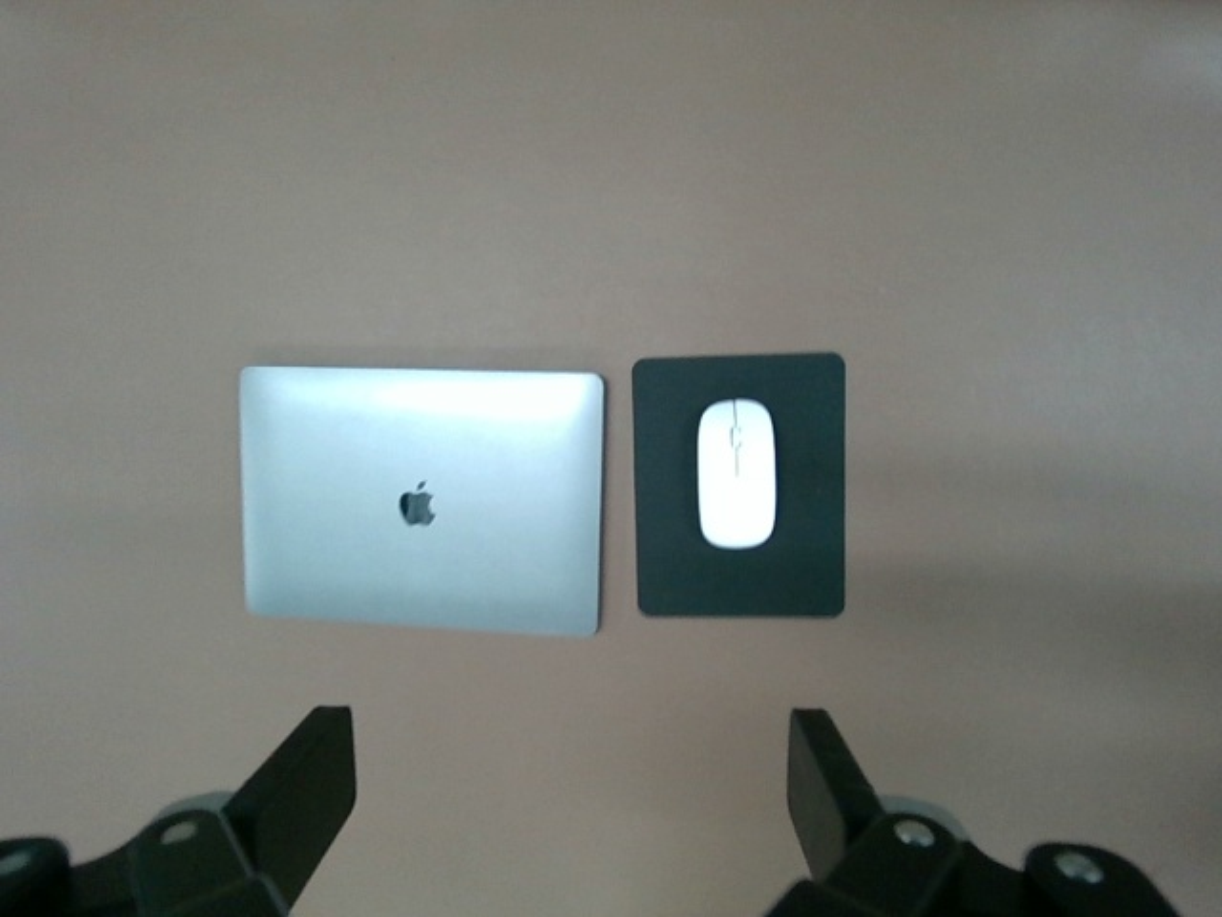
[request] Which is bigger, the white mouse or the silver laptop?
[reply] the silver laptop
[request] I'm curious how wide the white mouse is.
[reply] 5.8 centimeters
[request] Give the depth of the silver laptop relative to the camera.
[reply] 60.5 centimeters
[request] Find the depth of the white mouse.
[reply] 56.3 centimeters
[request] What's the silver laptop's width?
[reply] 21.2 centimeters
